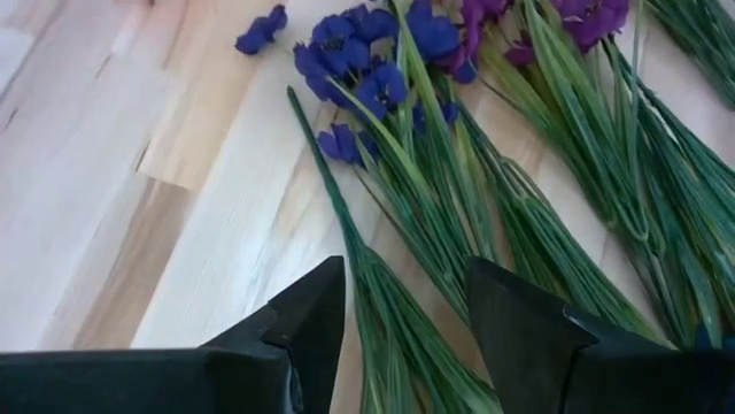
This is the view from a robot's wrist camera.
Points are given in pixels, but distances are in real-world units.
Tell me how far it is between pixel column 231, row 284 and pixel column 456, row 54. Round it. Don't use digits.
seventeen centimetres

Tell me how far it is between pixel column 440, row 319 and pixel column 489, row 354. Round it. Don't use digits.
ten centimetres

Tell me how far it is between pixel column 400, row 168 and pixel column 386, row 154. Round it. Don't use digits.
one centimetre

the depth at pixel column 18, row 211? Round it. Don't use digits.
twenty centimetres

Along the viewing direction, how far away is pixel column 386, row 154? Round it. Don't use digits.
nineteen centimetres

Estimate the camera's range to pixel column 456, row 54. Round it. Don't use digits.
nineteen centimetres

